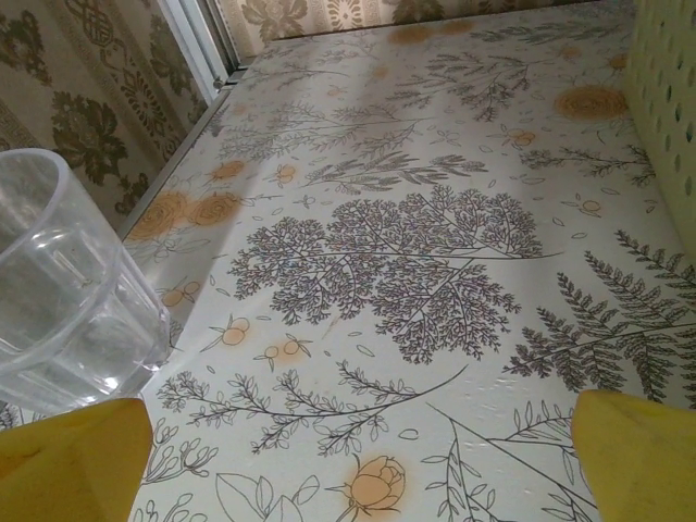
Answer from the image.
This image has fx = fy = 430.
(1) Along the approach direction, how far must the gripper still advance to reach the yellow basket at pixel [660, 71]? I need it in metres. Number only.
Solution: 0.146
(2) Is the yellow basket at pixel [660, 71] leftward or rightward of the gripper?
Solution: right
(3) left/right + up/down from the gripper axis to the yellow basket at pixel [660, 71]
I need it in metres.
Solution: 0.141 to the right; 0.066 up
